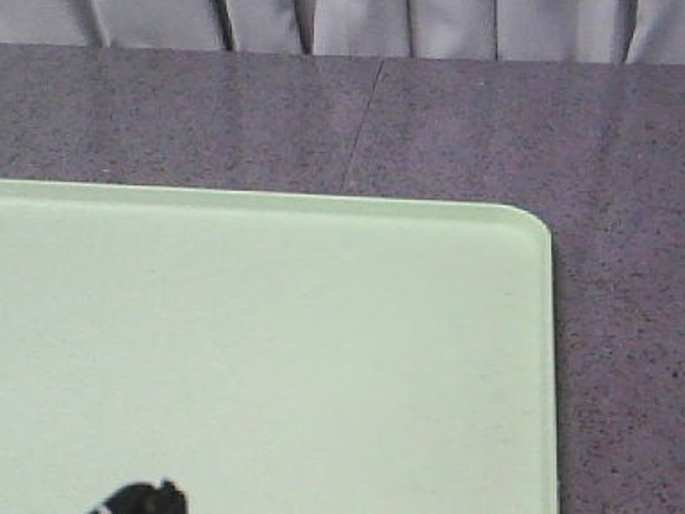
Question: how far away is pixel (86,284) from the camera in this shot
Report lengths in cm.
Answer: I'd estimate 47.7 cm.

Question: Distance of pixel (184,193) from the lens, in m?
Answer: 0.533 m, roughly.

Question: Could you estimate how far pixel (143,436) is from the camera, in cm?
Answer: Around 38.6 cm.

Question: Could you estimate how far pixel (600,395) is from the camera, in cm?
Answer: Looks like 39.2 cm.

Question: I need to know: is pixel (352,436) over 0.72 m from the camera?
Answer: No.

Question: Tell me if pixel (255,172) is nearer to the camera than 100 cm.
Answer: Yes.

